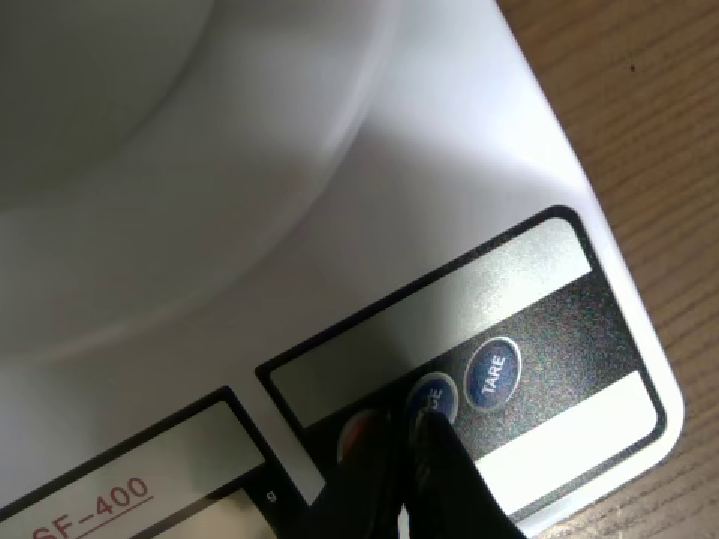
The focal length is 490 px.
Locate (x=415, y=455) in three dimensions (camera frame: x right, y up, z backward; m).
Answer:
(0.011, -0.034, -0.089)

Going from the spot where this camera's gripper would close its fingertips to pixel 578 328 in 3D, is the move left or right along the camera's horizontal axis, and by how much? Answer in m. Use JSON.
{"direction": "right", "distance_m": 0.035}

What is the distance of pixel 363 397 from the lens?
3.75 inches

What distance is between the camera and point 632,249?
111 mm

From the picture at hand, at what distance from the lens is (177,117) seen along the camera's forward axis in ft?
0.288

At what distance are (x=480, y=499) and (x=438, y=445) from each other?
1.6cm

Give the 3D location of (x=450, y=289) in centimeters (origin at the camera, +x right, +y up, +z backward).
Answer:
(1.8, -0.4, -9.3)

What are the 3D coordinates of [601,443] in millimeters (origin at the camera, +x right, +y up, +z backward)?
(51, -37, -98)

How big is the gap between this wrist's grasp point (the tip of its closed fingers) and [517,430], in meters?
0.024

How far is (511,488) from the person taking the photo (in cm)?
9.9

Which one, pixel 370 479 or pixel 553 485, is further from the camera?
pixel 553 485

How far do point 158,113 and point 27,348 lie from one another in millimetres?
47

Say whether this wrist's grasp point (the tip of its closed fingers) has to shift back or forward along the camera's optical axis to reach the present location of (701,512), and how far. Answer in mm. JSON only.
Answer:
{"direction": "forward", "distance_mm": 18}

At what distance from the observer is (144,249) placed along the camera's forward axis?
89 millimetres

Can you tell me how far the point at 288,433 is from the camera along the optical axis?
0.314ft

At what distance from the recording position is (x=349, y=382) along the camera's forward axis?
95 mm

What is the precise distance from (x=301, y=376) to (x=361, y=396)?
0.040 feet

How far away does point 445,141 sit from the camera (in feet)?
0.295

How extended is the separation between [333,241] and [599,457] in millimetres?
72

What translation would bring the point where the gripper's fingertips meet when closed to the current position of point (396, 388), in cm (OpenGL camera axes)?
(-0.2, 1.0, 0.0)

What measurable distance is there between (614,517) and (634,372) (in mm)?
44

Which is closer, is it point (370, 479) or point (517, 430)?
point (370, 479)

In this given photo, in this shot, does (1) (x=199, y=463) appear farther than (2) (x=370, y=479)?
Yes

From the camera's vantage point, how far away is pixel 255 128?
8.7 cm

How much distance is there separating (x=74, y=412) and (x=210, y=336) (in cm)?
2.8
